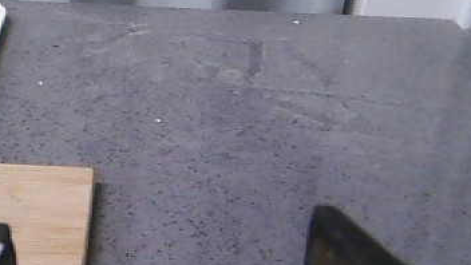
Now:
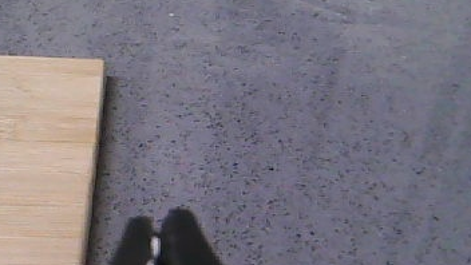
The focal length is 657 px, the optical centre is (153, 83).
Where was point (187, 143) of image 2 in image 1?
[172, 253]
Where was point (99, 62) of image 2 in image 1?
[89, 170]
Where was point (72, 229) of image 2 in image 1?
out of view
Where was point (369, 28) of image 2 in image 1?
[345, 136]
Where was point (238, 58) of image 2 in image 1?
[221, 165]
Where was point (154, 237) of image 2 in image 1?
on the gripper
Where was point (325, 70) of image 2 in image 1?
[304, 178]
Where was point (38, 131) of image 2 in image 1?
[29, 242]
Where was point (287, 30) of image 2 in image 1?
[267, 136]
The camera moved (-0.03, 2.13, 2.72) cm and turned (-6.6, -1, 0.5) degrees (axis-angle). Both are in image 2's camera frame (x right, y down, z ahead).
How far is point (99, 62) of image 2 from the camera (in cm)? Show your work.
Match in image 1: (89, 170)
Lens distortion: small
With the camera's turn undone = (89, 170) rotated by (6.6, 1, -0.5) degrees = (101, 94)
Disparity in y = 94 - 62 = 32 px
Pixels from centre = 94 - 83 = 11 px
Depth = (focal length * move down - pixels from centre * move ahead) / disparity = (657 * 2.13 - 11 * 2.72) / 32 = (1399.41 - 29.92) / 32 = 1369.49 / 32 = 42.8 cm
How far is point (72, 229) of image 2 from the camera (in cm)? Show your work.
Match in image 1: out of view, so can't triangulate
Estimated depth: about 31.2 cm
